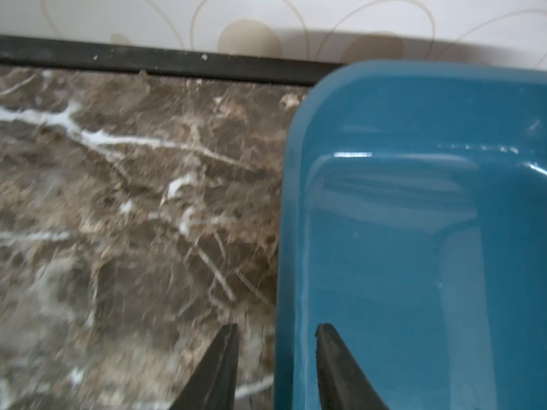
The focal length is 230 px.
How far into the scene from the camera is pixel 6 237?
15.9cm

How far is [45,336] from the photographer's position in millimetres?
152

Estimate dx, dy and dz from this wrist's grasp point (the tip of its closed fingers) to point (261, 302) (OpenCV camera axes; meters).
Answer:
(-0.010, 0.014, 0.068)

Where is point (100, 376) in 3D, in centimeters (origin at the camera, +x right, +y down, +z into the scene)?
(-11.2, 10.5, 15.0)

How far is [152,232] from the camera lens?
0.165m

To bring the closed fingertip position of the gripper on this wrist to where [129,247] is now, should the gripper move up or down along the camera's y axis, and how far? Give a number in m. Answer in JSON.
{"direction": "up", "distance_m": 0.023}

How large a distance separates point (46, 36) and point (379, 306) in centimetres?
33.7

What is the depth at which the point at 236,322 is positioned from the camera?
0.525ft

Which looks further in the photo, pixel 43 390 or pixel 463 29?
pixel 463 29

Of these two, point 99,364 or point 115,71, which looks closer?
point 99,364

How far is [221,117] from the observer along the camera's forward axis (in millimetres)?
180

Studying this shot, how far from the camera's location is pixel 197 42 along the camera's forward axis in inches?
7.88

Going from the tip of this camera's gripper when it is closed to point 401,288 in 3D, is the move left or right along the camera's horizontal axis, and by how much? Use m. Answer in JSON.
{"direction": "right", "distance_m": 0.090}

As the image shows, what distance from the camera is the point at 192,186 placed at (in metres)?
0.171

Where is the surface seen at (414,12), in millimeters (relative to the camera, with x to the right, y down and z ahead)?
(109, -140, 176)

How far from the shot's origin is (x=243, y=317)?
0.528 ft

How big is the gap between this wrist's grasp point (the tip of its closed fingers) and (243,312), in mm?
72

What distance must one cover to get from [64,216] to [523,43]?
0.394 meters

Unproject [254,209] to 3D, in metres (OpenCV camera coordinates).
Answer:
(-0.014, 0.004, 0.172)

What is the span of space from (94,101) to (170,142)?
0.212ft

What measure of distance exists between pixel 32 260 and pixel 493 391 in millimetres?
327

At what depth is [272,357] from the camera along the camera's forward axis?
15.8 cm

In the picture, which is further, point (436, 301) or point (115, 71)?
point (115, 71)

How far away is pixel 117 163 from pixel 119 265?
6.9cm
